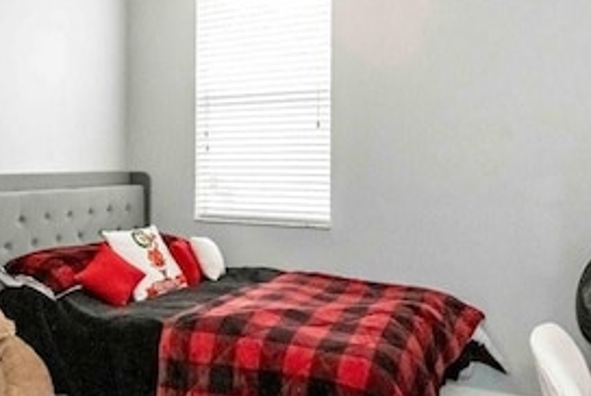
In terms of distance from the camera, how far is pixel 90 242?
3.80m

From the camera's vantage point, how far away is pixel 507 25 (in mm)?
3584

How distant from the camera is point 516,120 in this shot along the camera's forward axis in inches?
142

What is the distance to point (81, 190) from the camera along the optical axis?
3740mm

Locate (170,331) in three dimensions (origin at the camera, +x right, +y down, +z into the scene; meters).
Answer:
(-0.53, 0.55, 2.66)

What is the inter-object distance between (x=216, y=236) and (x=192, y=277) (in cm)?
70

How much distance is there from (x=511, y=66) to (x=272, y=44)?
134cm

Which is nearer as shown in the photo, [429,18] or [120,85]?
[429,18]

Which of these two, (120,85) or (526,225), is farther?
(120,85)

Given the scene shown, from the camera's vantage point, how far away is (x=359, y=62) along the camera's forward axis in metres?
3.84

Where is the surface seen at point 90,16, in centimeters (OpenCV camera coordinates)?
(-135, -120, 402)

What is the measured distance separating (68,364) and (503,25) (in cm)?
276

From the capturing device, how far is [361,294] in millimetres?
3293

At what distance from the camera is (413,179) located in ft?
12.4

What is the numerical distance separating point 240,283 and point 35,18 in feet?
6.34

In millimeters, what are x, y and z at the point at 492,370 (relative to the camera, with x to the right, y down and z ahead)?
(970, 885, 3740)

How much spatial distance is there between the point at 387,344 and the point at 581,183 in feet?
5.11

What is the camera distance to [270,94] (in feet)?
13.4

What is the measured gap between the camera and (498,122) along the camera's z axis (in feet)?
11.9

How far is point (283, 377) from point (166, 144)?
90.9 inches
